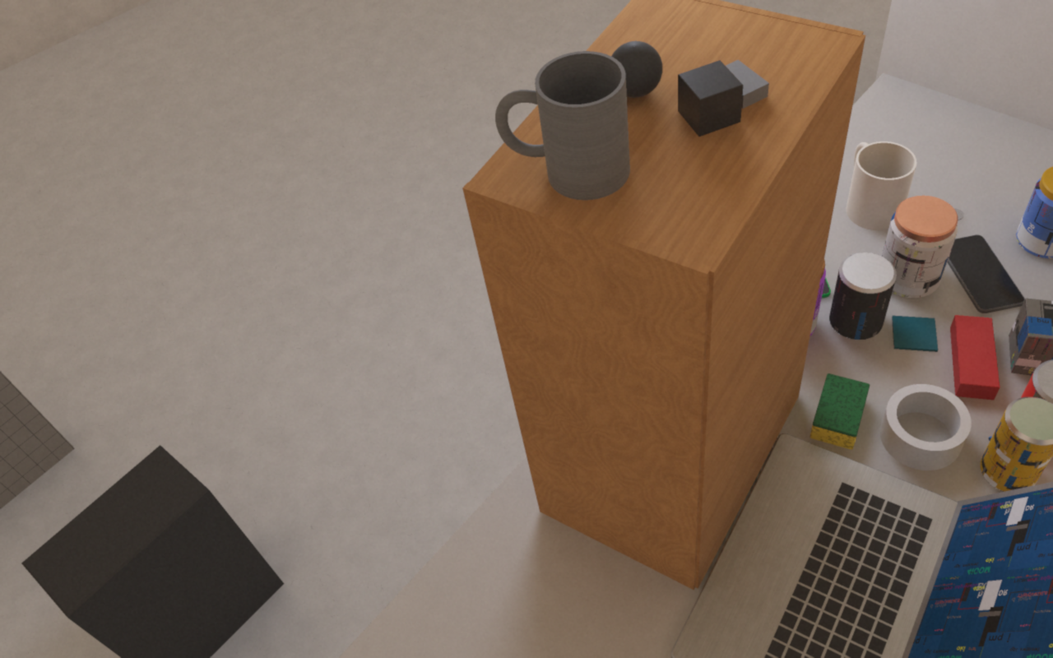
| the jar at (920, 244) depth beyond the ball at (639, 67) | 0.49 m |
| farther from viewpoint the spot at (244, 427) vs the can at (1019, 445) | the spot at (244, 427) |
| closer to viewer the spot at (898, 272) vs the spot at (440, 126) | the spot at (898, 272) |
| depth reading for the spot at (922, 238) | 1.25 m |
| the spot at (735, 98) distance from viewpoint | 0.75 m |
